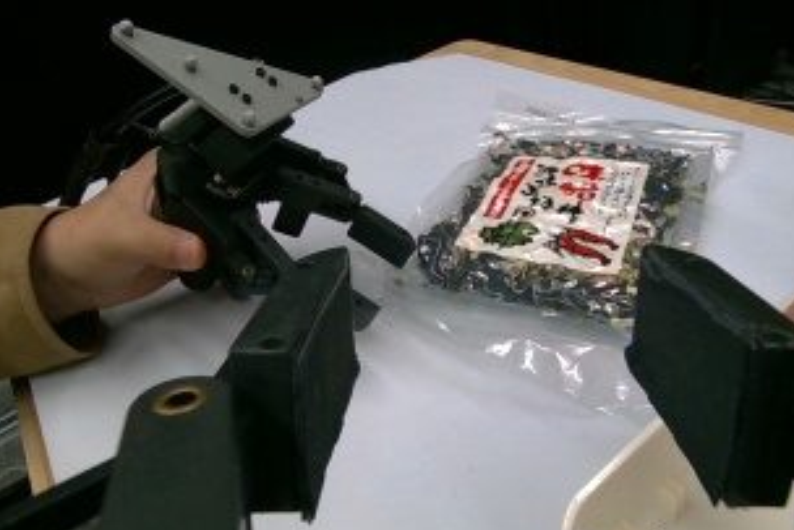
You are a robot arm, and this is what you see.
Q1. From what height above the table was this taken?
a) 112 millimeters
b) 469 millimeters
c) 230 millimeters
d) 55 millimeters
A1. c) 230 millimeters

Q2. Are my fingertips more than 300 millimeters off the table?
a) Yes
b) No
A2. b) No

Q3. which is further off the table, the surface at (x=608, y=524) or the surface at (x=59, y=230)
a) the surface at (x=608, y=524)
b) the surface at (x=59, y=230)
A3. b) the surface at (x=59, y=230)

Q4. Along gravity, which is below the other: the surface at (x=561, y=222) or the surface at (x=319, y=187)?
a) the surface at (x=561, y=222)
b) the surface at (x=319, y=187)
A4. a) the surface at (x=561, y=222)

